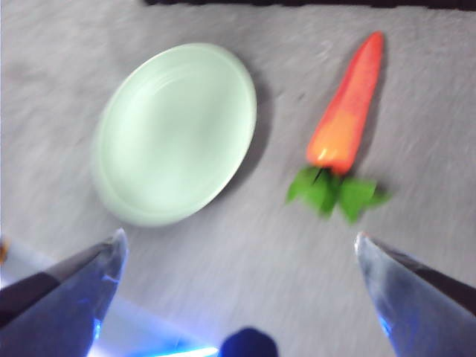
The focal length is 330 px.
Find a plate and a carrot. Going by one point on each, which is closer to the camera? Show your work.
Plate: pixel (175, 126), depth ≈ 39.4 cm
Carrot: pixel (332, 148), depth ≈ 27.7 cm
Comparison: 27.7 < 39.4
Closer to the camera: carrot
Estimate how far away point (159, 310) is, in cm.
34.0
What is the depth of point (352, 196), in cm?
27.0
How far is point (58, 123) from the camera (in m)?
0.478
